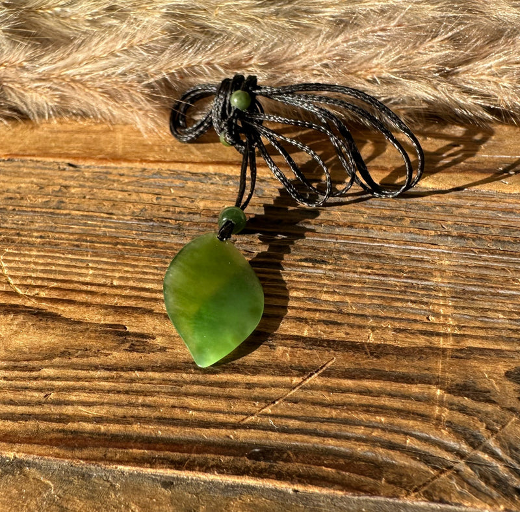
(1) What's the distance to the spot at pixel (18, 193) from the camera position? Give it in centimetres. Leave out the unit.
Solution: 23.1
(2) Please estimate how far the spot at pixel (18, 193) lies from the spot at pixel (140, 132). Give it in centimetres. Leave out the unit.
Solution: 4.2
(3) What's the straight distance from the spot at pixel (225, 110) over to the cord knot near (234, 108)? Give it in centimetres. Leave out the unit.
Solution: 0.3
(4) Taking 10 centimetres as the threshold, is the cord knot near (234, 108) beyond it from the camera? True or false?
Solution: True
